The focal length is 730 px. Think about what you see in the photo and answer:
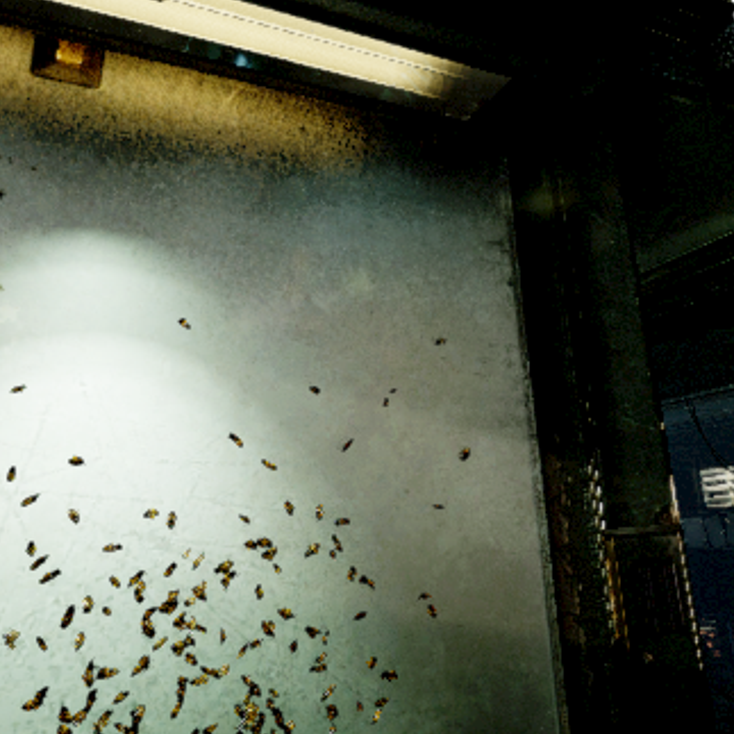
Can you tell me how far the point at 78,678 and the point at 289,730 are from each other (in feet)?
1.29

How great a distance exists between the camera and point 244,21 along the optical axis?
5.56ft

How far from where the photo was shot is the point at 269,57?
182 cm

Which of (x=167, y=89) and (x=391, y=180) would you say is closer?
(x=167, y=89)

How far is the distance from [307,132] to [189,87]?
1.04 feet

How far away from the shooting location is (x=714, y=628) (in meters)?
14.2

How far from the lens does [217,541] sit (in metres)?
1.61

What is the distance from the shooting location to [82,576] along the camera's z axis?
150cm

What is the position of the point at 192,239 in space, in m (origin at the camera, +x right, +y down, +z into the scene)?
(-0.40, -0.31, 1.70)

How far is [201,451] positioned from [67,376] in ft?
1.02

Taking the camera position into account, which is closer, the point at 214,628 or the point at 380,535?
the point at 214,628

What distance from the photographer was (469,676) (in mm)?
1776

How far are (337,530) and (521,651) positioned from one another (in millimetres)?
550

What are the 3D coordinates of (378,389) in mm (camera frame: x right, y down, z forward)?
(33, 42, 1823)

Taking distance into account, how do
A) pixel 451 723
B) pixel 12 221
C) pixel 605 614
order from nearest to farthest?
1. pixel 12 221
2. pixel 451 723
3. pixel 605 614

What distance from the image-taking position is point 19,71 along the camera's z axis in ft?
5.30

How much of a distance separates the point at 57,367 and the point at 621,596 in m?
1.50

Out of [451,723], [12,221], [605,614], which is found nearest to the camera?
[12,221]

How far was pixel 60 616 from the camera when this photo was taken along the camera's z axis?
1472mm

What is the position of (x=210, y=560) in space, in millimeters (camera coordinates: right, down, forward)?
(-310, 374, 1595)

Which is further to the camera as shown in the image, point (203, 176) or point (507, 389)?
point (507, 389)

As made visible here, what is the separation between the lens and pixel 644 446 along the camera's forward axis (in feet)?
7.02

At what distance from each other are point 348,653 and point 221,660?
10.6 inches
